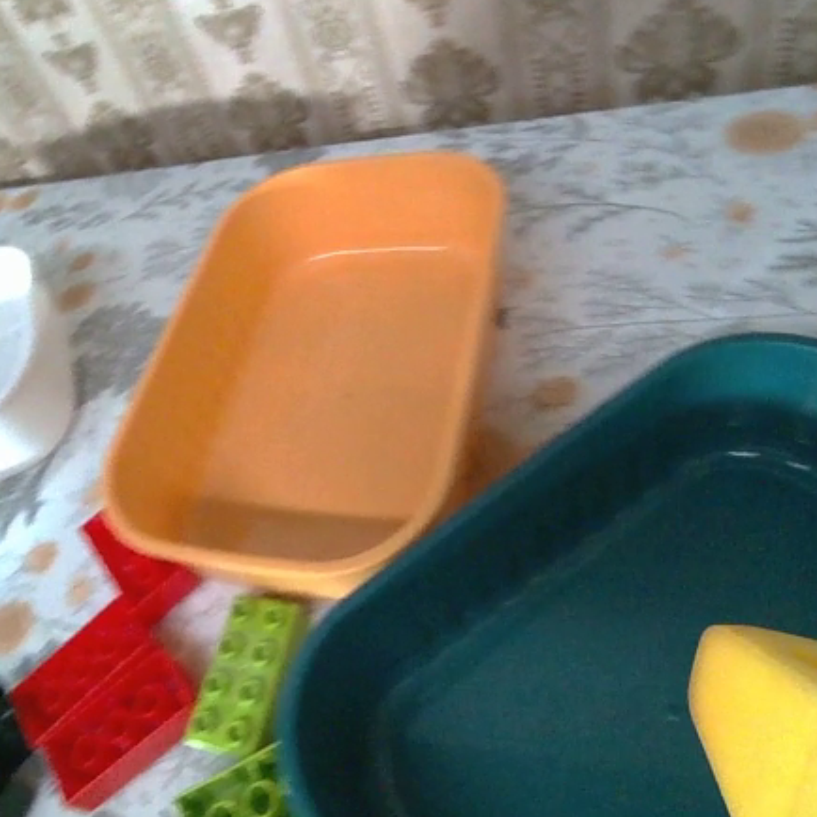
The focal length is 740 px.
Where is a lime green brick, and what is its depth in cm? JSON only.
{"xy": [262, 635], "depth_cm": 31.3}
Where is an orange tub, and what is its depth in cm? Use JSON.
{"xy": [287, 450], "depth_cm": 38.6}
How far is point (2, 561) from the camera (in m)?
0.411
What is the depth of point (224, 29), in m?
0.513
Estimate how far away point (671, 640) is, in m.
0.275
